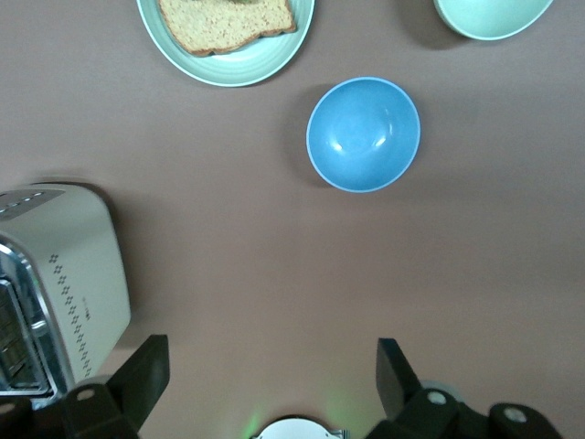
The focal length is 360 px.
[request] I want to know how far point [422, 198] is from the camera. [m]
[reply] 0.506
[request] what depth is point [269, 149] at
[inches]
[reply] 18.9
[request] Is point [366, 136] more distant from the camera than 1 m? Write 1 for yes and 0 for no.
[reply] 0
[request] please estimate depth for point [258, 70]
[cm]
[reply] 43.1
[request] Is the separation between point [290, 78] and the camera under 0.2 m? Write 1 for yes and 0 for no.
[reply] 0
